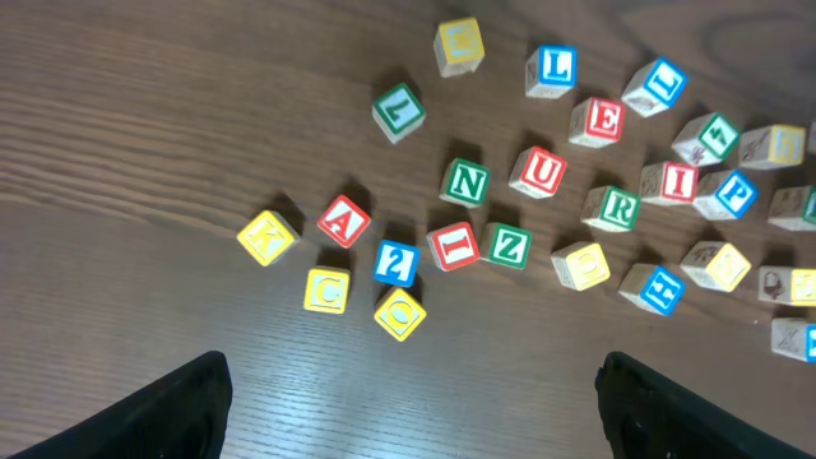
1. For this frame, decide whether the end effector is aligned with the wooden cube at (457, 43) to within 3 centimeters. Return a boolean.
false
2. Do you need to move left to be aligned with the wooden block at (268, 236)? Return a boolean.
true
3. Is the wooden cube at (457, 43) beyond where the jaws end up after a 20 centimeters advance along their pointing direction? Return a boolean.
true
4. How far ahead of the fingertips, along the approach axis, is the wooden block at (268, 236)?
19.5 centimeters
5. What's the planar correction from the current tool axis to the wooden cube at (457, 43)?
3.5 centimeters to the right, 6.1 centimeters up
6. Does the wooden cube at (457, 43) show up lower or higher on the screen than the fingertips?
higher
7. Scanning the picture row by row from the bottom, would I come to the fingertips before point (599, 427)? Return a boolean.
false
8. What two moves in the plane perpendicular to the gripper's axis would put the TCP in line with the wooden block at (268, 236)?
10.3 centimeters to the left, 6.4 centimeters down
